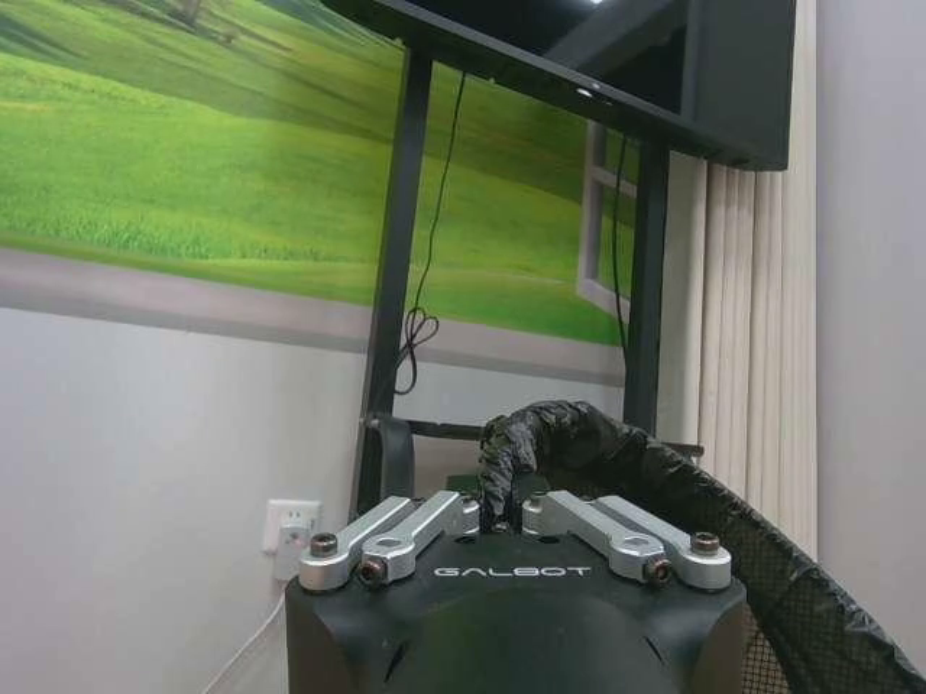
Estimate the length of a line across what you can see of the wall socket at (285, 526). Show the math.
Real size ~ 7.8 cm
Endpoints: (266, 525), (315, 528)
Size in pixels = sqrt((315 - 266)**2 + (528 - 525)**2) = 49 px
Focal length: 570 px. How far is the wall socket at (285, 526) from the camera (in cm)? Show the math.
Depth = focal length * real size / size in pixels = 570 * 7.8 / 49 = 90.7 cm
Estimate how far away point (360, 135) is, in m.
1.023
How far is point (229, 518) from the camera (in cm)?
89.8
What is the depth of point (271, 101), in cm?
96.5
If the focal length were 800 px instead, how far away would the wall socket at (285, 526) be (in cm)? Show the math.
Depth = focal length * real size / size in pixels = 800 * 7.8 / 49 = 127.3 cm
